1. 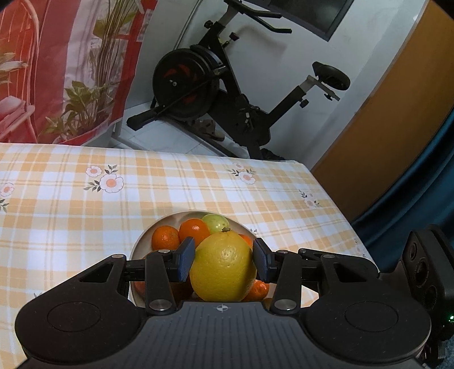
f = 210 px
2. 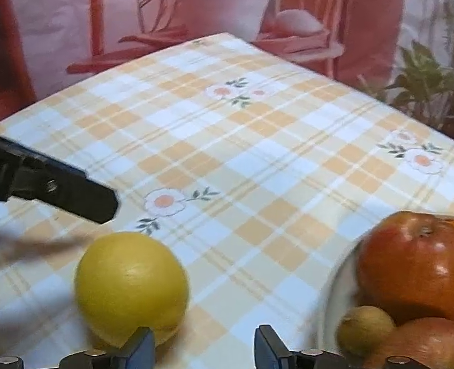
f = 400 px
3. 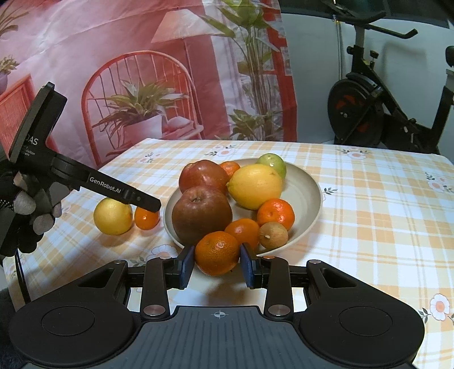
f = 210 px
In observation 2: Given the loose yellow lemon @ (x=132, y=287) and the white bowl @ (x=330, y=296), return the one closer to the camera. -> loose yellow lemon
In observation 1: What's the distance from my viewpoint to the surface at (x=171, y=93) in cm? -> 120.2
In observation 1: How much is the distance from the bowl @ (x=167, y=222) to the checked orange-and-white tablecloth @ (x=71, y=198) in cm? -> 14.5
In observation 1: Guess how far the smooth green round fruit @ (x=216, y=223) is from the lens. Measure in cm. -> 26.1
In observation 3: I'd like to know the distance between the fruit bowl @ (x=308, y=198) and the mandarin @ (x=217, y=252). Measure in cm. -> 16.8
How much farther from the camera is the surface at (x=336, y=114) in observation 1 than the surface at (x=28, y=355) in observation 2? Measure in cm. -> 94.7
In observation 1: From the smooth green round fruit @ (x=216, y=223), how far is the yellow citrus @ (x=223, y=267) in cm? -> 12.4
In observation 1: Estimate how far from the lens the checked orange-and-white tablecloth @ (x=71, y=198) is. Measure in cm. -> 23.9
